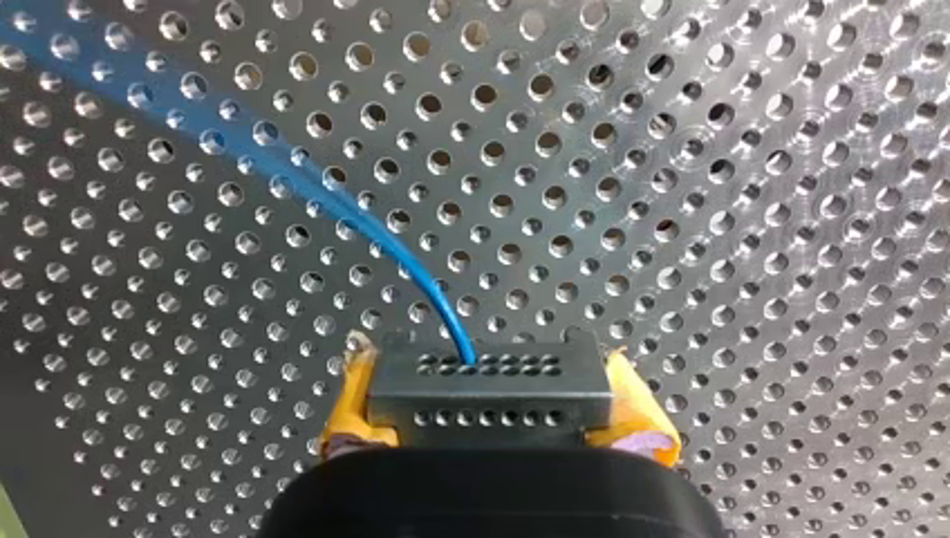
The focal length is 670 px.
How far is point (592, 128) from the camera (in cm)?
24.0
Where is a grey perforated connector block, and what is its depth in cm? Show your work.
Pixel: (525, 397)
Edges: (370, 390), (607, 387)
Apparent span = √((607 − 370)² + (390 − 387)²) = 237 px
Physical span ≈ 4.3 cm
Depth = focal length × physical span ÷ apparent span = 670 × 4.3 ÷ 237 = 12.2 cm
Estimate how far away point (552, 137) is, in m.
0.247
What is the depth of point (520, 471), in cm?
8.6
